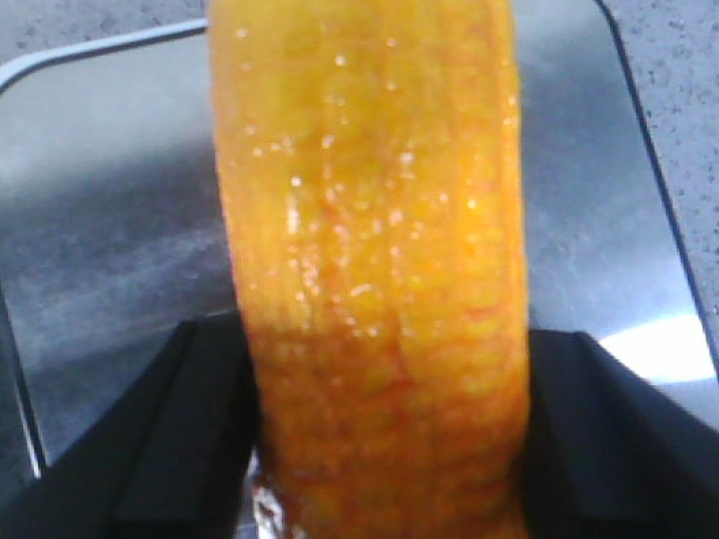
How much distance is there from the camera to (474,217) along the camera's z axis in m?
0.087

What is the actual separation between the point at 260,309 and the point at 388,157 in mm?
27

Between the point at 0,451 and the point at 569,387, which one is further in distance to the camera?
the point at 0,451

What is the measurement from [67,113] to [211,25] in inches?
3.15

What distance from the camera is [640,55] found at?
0.185 meters

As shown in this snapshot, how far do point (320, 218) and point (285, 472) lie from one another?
0.038 meters

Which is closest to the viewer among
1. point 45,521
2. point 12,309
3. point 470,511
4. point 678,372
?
point 45,521

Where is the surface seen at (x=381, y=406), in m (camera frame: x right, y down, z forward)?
(0.003, 0.018, 0.089)

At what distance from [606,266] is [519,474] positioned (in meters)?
0.088

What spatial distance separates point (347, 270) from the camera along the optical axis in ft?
0.279

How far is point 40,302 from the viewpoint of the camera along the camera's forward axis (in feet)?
0.504

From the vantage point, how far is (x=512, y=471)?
0.318ft

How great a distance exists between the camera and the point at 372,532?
3.71 inches

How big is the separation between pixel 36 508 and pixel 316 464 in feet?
0.113

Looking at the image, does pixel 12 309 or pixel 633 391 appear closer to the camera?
pixel 633 391

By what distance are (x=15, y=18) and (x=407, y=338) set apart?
5.28 inches

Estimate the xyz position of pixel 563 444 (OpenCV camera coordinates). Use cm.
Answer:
(2.6, 2.2, 8.7)

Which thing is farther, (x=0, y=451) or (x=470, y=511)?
(x=0, y=451)

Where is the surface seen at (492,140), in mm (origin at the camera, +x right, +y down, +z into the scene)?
(18, -17, 87)

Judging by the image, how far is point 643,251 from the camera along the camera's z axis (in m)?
0.172

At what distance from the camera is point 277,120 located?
3.27 inches

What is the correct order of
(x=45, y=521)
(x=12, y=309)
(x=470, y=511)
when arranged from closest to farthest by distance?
(x=45, y=521), (x=470, y=511), (x=12, y=309)

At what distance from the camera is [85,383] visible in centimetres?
15.4
